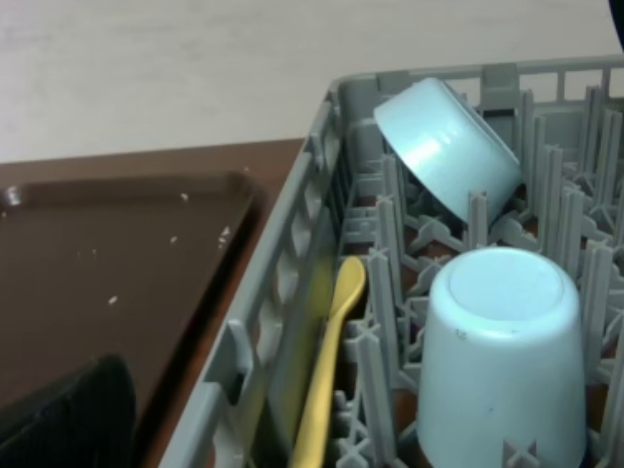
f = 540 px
1. how much further does the gripper need to advance to be level with the brown serving tray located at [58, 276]
(a) 28.6 cm
(b) 19.4 cm
(a)
2. sideways move needed to align with the brown serving tray?
(a) right 26.3 cm
(b) left 26.3 cm
(b)
